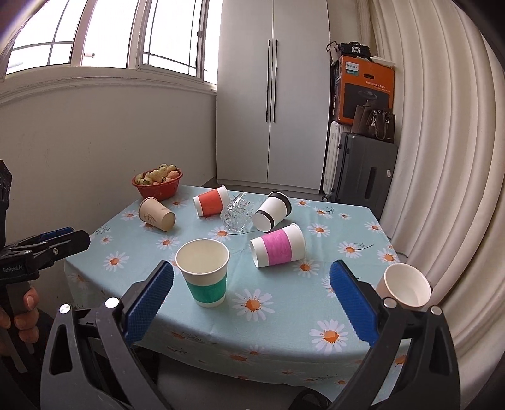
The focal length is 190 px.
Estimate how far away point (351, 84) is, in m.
1.029
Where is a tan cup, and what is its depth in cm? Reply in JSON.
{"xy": [157, 214], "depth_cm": 43.5}
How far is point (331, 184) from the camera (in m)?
1.473
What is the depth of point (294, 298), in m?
0.295
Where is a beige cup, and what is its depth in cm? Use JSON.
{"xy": [406, 285], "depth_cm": 23.6}
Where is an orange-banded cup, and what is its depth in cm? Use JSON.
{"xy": [210, 201], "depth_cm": 50.8}
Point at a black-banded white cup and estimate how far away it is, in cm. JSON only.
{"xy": [272, 211], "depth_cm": 45.7}
